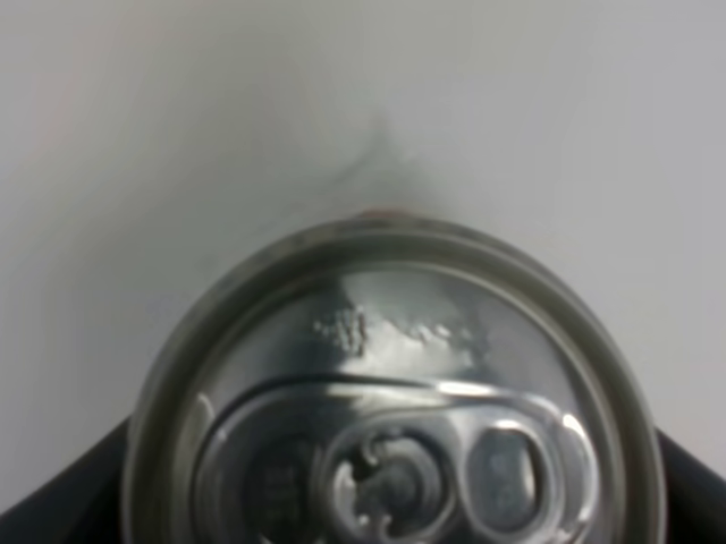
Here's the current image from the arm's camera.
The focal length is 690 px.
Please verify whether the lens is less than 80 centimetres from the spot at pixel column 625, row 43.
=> yep
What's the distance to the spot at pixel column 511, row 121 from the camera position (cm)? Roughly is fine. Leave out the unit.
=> 33
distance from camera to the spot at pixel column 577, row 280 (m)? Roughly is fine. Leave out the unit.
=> 0.31
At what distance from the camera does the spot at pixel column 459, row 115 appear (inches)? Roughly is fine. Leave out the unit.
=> 13
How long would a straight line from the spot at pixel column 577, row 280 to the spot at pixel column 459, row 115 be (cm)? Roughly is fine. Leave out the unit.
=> 9
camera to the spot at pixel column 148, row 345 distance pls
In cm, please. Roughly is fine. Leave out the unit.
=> 29
